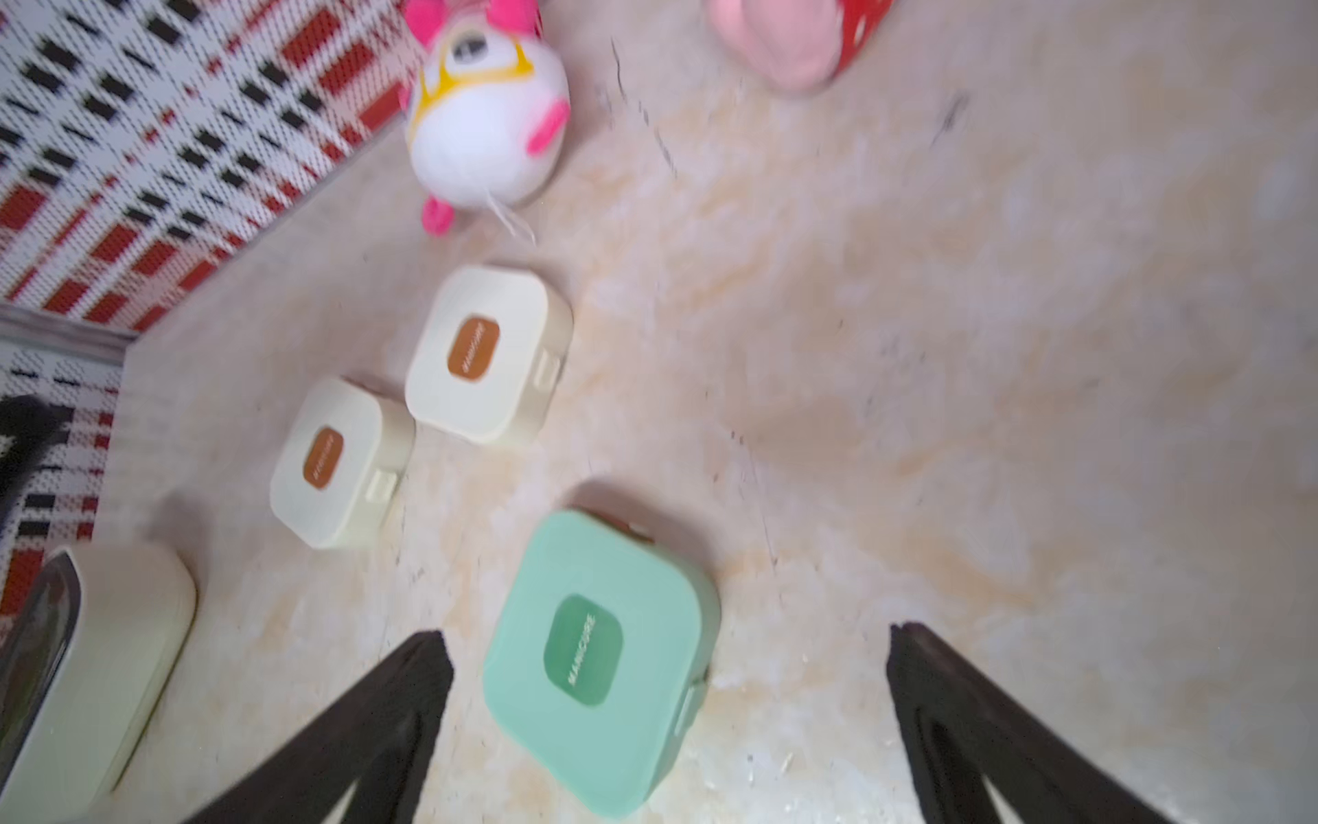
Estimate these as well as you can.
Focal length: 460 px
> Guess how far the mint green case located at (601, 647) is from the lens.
approx. 224 millimeters
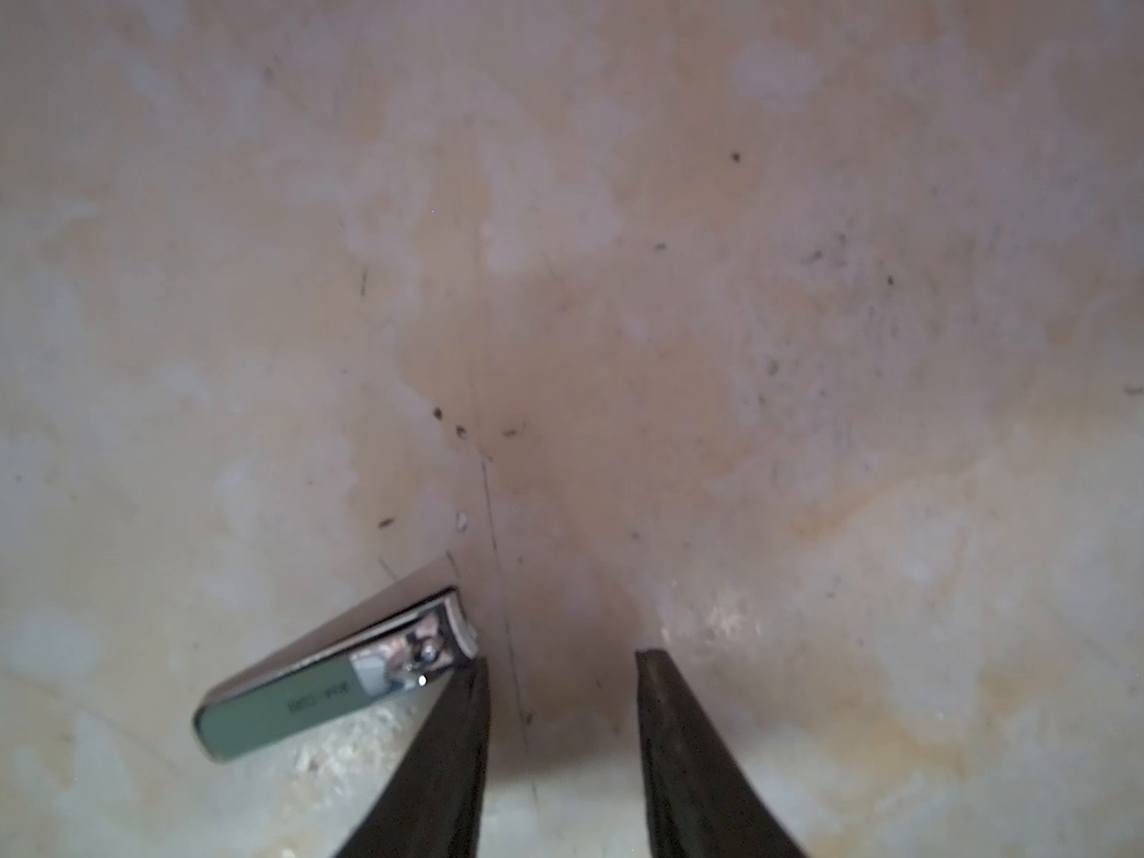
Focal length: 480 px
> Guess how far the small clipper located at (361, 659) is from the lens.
approx. 98 millimeters
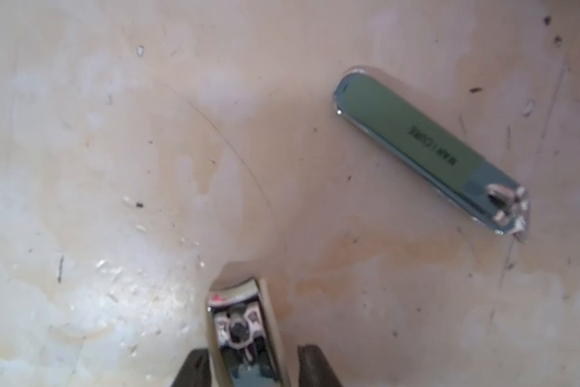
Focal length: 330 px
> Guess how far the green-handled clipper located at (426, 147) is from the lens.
approx. 88 millimeters
